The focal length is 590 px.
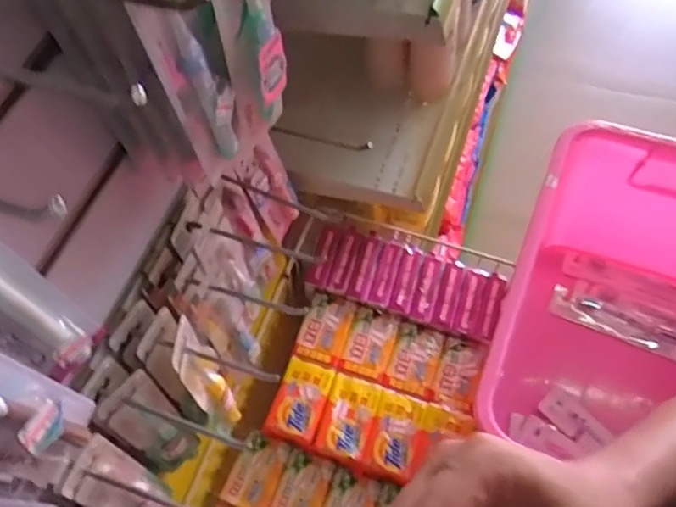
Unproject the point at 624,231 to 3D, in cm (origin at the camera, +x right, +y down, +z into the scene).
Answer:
(50.4, -3.8, 103.1)

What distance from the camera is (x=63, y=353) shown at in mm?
361

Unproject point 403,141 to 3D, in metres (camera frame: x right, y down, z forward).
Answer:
(0.102, -0.176, 0.919)

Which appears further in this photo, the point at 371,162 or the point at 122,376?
the point at 371,162

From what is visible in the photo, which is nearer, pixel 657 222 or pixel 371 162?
pixel 371 162

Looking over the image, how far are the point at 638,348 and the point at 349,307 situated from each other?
1.770ft

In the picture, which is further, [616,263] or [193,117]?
[616,263]

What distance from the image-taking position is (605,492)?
260 mm

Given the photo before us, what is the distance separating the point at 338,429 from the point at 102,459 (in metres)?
0.403

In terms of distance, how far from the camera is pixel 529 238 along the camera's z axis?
1.095m

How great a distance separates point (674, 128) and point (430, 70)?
1702 millimetres

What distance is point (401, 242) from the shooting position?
0.959 m

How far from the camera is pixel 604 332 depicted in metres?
1.053

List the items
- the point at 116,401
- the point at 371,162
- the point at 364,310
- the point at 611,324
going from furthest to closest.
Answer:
the point at 611,324, the point at 364,310, the point at 371,162, the point at 116,401

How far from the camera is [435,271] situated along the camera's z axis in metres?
0.944

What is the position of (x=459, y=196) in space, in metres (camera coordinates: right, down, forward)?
(0.287, -0.136, 1.390)

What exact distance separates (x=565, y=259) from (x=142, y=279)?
2.806 ft

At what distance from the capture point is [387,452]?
0.812 m

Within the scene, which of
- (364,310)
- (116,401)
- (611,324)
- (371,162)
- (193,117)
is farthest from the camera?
(611,324)

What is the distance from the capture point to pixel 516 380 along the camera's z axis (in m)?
1.171

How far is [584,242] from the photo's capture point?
42.87 inches

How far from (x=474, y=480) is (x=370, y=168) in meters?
0.583

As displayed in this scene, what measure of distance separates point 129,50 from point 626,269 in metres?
1.010
